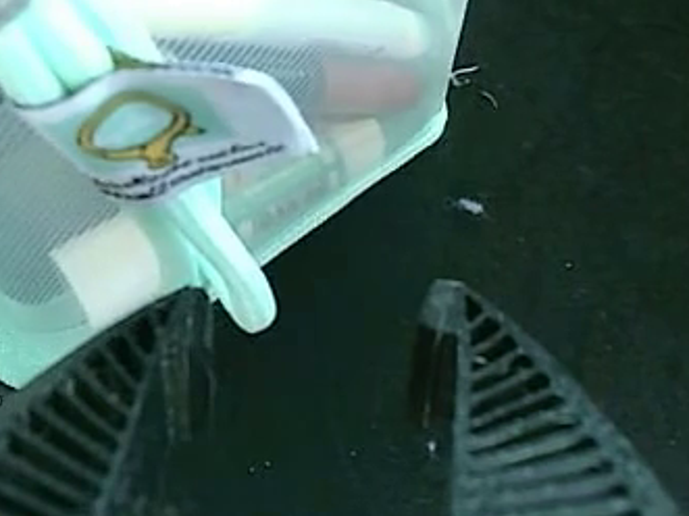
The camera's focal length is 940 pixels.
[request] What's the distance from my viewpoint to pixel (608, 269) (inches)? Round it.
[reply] about 10 in
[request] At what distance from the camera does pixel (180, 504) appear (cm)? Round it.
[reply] about 25 cm
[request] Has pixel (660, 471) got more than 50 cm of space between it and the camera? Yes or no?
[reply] no
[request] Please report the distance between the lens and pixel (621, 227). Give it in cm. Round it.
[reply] about 26 cm
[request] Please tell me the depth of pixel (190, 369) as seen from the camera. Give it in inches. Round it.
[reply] about 5 in
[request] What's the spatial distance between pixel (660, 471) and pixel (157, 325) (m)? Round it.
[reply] about 0.16 m
